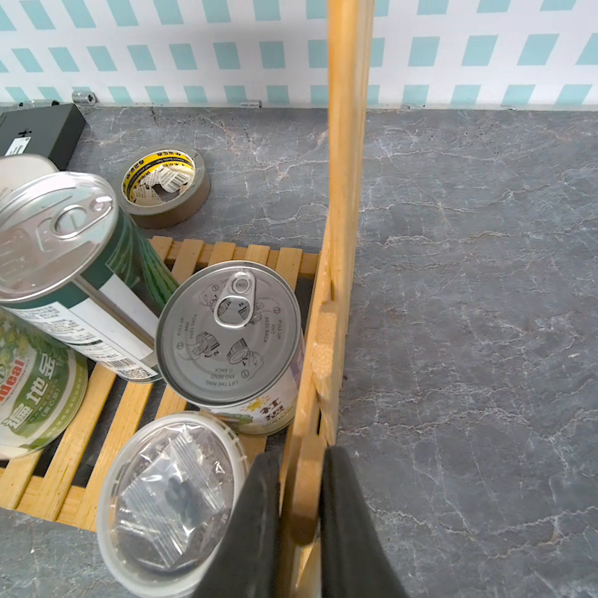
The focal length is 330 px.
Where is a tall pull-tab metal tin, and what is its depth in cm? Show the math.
Pixel: (61, 258)
Edge pixels: (48, 333), (119, 208)
Size in pixels = √((119 - 48)² + (333 - 208)²) = 144 px
True size ≈ 7.7 cm
Distance = focal length · true size / size in pixels = 330 · 7.7 / 144 = 17.6 cm
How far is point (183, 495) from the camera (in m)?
0.147
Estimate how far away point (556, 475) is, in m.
0.214
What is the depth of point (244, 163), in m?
0.389
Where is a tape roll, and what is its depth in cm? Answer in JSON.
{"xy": [167, 169], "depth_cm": 37.2}
